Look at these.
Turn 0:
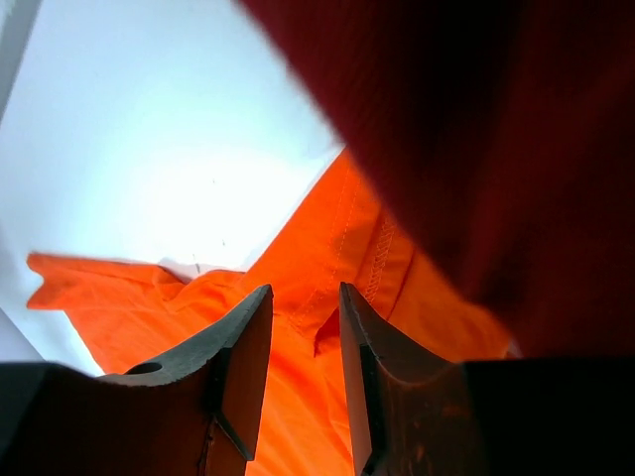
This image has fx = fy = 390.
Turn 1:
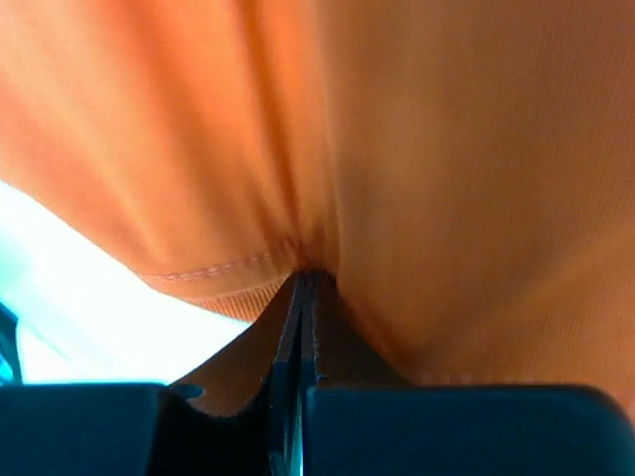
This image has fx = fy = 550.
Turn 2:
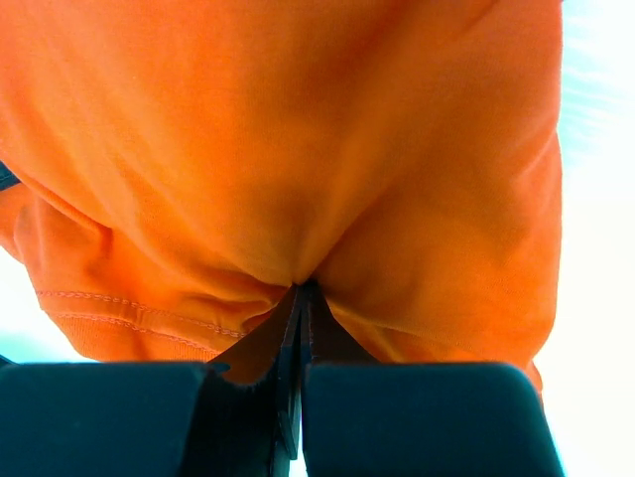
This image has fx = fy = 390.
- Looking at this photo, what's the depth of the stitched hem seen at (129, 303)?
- About 16.6 cm
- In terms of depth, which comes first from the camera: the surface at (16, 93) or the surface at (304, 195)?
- The surface at (304, 195)
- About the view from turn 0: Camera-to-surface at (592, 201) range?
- About 13.2 cm
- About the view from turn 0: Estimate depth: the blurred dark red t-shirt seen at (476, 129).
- About 14.3 cm
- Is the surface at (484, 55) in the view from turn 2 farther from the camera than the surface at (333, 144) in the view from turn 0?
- No
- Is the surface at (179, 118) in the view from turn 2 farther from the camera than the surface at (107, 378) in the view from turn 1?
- No
